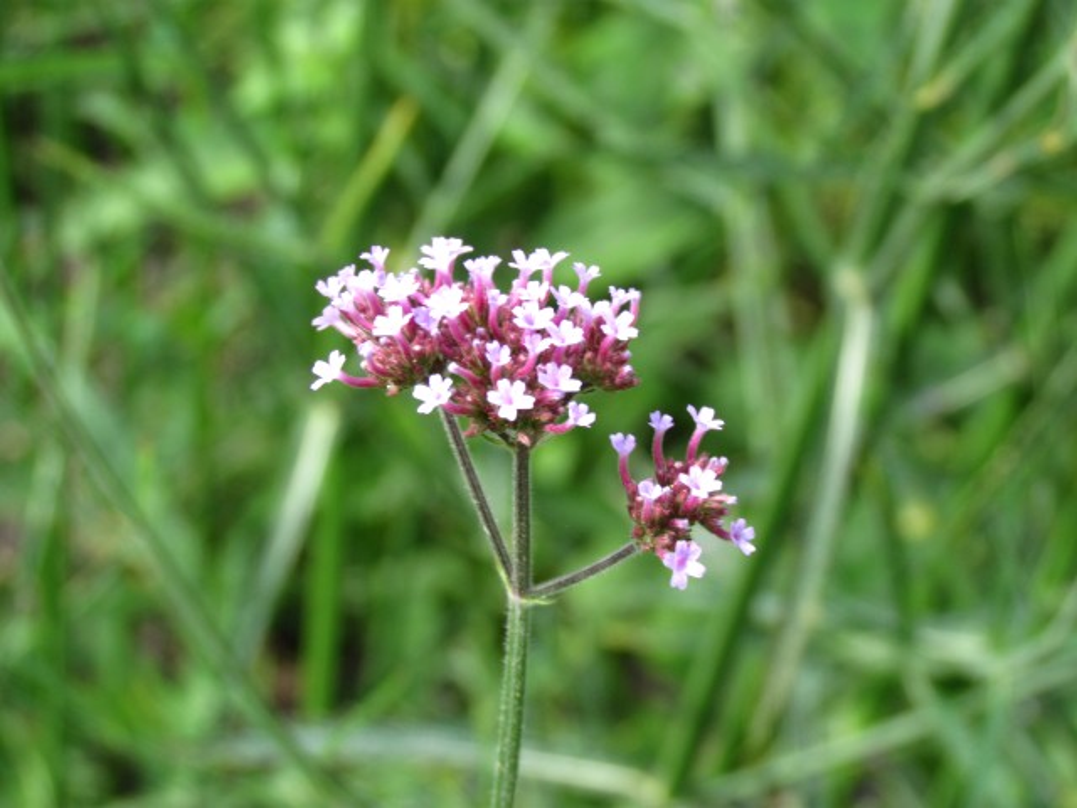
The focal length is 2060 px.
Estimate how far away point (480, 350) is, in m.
0.255
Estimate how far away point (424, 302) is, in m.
0.257
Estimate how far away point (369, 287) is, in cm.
26.1
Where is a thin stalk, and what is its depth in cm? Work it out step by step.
Pixel: (477, 494)
Opposite edges: (443, 409), (509, 584)
Size in pixels = √((509 - 443)² + (584 - 409)²) = 187 px
Real size ≈ 2.3 cm
Distance from the camera = focal length × real size / size in pixels = 2060 × 2.3 / 187 = 25.3 cm
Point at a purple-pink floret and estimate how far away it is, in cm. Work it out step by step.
Pixel: (482, 339)
Opposite edges: (320, 315), (630, 366)
Size in pixels = √((630 - 320)² + (366 - 315)²) = 314 px
Real size ≈ 3.9 cm
Distance from the camera = focal length × real size / size in pixels = 2060 × 3.9 / 314 = 25.6 cm
